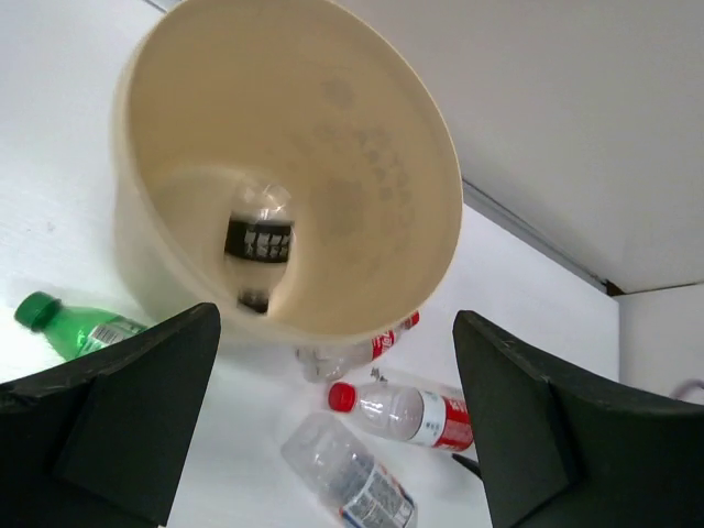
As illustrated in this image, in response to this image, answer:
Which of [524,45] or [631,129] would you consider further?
[631,129]

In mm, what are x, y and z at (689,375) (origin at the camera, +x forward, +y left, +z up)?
(768, -606, -193)

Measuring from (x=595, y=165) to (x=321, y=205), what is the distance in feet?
1.385

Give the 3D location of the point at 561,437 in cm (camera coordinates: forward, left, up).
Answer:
(7.4, -3.6, -2.9)

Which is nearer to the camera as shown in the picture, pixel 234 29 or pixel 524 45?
pixel 234 29

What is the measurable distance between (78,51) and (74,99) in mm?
56

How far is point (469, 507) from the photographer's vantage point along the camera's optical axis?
1.893ft

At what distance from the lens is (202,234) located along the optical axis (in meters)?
0.461

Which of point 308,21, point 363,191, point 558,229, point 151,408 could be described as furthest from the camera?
point 558,229

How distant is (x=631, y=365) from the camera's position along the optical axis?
855mm

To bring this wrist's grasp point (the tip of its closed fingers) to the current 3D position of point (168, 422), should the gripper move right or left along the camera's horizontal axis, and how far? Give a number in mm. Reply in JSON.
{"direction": "left", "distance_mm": 41}

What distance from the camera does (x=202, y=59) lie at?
0.970ft

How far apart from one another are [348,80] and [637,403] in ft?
1.119

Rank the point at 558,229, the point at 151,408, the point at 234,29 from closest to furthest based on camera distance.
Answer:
the point at 151,408 < the point at 234,29 < the point at 558,229

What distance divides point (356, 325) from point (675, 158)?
546mm

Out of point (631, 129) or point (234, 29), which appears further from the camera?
point (631, 129)

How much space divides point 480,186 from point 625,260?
33.9cm

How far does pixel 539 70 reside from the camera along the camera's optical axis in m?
0.511

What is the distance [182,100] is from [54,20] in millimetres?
229

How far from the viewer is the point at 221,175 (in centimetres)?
48.2

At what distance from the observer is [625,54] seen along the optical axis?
465 mm

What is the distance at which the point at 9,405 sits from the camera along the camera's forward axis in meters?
0.061

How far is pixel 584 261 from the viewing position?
860 millimetres

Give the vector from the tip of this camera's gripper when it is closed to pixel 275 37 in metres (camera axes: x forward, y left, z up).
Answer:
(0.165, 0.050, 0.185)

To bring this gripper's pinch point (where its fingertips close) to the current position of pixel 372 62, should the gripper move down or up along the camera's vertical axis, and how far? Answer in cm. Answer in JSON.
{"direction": "up", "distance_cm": 17.8}

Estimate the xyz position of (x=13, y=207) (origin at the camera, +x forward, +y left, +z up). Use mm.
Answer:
(376, 297, 53)

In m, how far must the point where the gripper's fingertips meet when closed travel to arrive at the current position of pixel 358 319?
0.172
